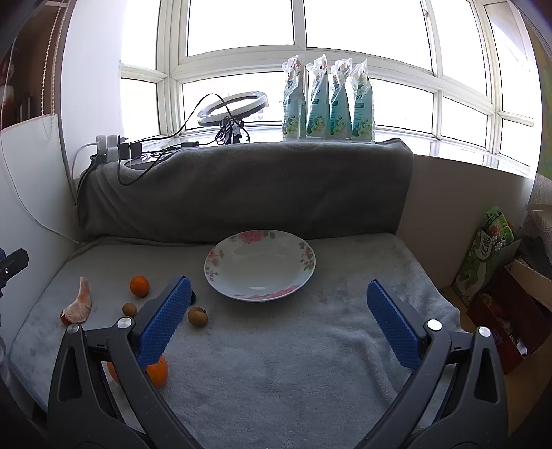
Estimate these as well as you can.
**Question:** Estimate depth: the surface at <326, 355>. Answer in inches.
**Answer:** Roughly 8.1 inches from the viewpoint.

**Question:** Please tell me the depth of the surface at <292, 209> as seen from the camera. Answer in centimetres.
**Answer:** The camera is 40.1 centimetres from the surface at <292, 209>.

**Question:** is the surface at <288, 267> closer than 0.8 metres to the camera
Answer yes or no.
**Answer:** Yes.

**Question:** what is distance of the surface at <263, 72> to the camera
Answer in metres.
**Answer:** It's roughly 0.931 metres from the lens.

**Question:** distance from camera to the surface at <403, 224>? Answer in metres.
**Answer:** I'd estimate 0.429 metres.

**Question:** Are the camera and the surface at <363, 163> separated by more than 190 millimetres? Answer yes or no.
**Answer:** Yes.

